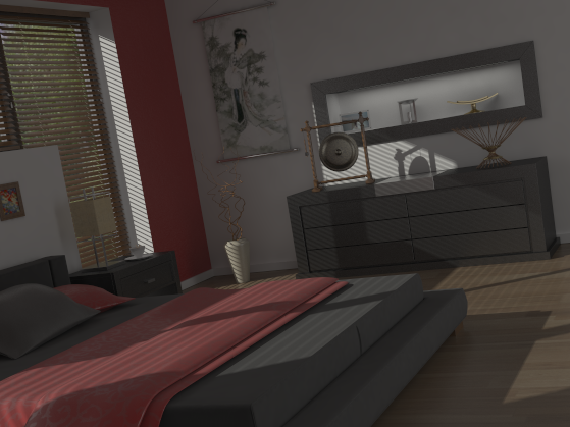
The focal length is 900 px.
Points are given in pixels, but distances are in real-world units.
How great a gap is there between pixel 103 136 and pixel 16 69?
0.95m

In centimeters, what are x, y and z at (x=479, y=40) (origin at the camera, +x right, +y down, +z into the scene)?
(132, -117, 623)

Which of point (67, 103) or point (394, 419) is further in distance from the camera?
point (67, 103)

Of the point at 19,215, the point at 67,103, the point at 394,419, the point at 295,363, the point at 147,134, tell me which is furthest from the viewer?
the point at 147,134

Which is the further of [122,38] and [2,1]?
[122,38]

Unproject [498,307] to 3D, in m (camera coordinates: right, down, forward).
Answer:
(1.08, 0.48, 4.61)

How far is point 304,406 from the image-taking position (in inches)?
113

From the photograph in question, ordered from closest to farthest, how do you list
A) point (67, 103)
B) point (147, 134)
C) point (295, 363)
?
point (295, 363) → point (67, 103) → point (147, 134)

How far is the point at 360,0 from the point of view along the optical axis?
6515 mm

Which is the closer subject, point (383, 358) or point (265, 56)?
point (383, 358)

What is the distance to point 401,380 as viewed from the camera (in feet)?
10.7

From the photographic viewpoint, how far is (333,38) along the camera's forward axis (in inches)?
261

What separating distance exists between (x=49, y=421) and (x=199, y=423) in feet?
1.59

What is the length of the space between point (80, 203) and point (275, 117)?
203 cm

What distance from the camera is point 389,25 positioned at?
21.2 feet

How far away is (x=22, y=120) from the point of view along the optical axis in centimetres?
579

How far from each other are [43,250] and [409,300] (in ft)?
7.78

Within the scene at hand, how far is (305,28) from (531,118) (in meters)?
1.76

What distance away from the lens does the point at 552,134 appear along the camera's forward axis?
20.1 ft

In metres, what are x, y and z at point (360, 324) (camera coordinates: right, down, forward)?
(0.29, 0.42, 3.41)

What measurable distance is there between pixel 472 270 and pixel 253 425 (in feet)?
11.3

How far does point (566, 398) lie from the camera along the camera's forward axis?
121 inches

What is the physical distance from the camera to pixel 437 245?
597 cm
